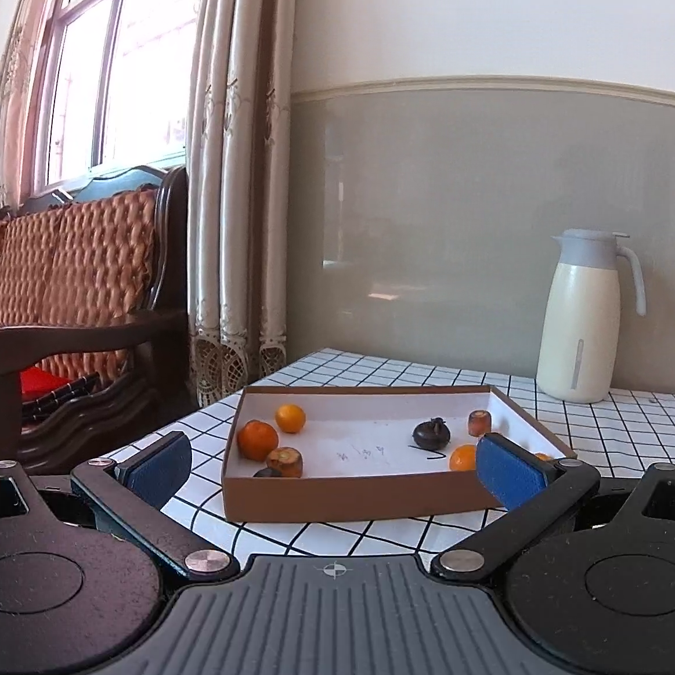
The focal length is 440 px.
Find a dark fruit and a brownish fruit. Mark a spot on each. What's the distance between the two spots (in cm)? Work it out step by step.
Dark fruit: pixel (430, 434), depth ≈ 47.3 cm
Brownish fruit: pixel (256, 437), depth ≈ 43.3 cm
Gap in the image plane ≈ 18.8 cm
Depth gap = 47.3 − 43.3 = 4.0 cm
Total distance = √(gap in the image plane² + depth gap²) = √(18.8² + 4.0²) = 19.2 cm
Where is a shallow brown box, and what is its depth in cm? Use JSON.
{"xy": [363, 463], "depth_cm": 44.7}
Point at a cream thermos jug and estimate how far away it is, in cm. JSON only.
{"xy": [582, 314], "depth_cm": 59.2}
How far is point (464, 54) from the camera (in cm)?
71.4
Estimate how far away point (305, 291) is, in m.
0.94
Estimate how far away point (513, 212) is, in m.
0.73
